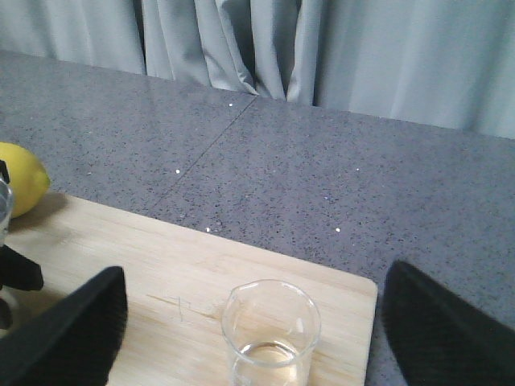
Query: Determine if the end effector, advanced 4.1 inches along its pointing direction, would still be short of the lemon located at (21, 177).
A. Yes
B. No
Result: A.
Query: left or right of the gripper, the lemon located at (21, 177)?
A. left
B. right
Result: A.
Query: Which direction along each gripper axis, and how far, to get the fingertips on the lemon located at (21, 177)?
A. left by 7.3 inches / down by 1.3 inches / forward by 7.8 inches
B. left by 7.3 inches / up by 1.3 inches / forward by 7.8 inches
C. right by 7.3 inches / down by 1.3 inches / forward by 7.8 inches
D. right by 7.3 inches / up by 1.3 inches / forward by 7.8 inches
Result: A.
